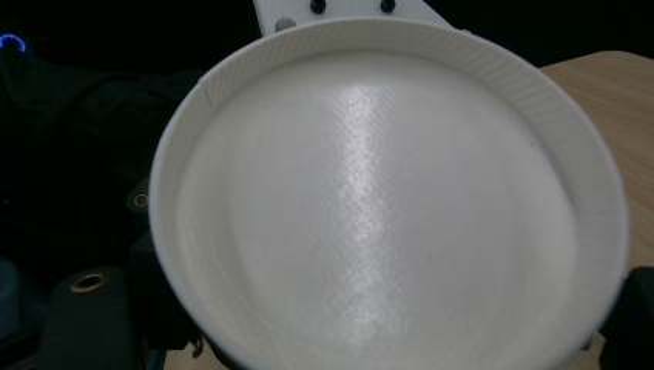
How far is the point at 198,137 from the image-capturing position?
0.299 ft

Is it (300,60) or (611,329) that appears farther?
(300,60)

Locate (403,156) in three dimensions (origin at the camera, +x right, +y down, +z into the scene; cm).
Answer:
(2.4, -0.9, 10.4)

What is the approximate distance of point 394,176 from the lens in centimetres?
9.8

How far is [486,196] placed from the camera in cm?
9.4

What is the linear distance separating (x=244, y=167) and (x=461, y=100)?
77mm

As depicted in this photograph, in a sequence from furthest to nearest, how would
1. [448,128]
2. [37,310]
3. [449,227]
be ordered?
[37,310] → [448,128] → [449,227]

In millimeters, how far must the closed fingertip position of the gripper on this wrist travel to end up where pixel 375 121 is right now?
29

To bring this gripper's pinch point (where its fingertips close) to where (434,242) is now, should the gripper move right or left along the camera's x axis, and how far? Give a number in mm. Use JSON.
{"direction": "right", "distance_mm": 19}

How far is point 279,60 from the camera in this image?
11.3cm

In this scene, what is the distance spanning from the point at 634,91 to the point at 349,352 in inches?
19.30

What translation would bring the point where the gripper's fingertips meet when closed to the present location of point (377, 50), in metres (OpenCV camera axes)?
(0.010, -0.057, 0.012)

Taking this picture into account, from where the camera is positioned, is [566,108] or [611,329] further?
[566,108]

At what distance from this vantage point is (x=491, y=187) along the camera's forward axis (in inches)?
3.75

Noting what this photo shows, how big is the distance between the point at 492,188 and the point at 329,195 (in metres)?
0.047

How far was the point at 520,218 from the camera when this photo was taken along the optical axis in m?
0.090

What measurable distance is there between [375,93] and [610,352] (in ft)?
0.308

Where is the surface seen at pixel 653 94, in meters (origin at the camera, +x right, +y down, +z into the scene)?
(0.364, -0.100, 0.372)

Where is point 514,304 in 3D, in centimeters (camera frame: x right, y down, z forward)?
(4.4, 2.8, 7.8)

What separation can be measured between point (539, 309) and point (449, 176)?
0.132 feet

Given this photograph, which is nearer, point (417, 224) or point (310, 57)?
point (417, 224)

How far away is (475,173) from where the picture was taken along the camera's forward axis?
99mm

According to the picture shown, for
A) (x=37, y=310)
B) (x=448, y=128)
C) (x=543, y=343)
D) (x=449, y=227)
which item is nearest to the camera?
(x=543, y=343)

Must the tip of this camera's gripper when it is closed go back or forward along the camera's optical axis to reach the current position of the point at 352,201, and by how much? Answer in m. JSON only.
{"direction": "back", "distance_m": 0.020}

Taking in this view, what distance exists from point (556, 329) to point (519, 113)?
65mm

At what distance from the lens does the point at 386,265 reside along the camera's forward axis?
0.276 ft

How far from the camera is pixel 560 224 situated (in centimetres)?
8.6
